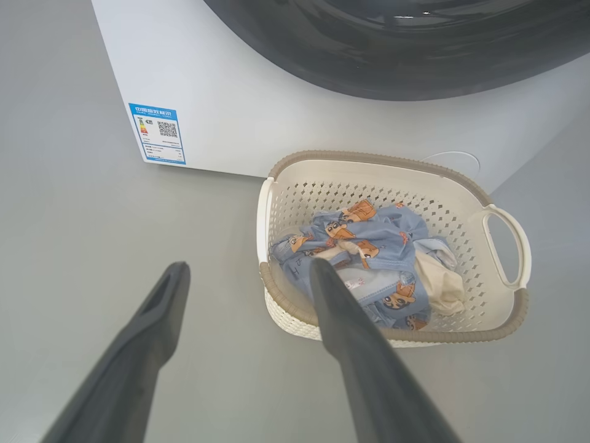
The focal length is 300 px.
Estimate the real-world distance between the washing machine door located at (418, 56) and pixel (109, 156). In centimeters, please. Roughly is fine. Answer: Best guess: 46cm.
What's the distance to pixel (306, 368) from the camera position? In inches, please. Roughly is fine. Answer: Roughly 15in.
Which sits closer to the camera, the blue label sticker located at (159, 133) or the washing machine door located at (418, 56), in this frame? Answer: It looks like the washing machine door is nearer.
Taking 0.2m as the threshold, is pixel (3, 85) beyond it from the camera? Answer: Yes
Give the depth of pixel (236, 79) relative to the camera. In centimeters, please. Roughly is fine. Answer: Its depth is about 34cm.
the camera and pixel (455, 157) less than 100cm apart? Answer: Yes
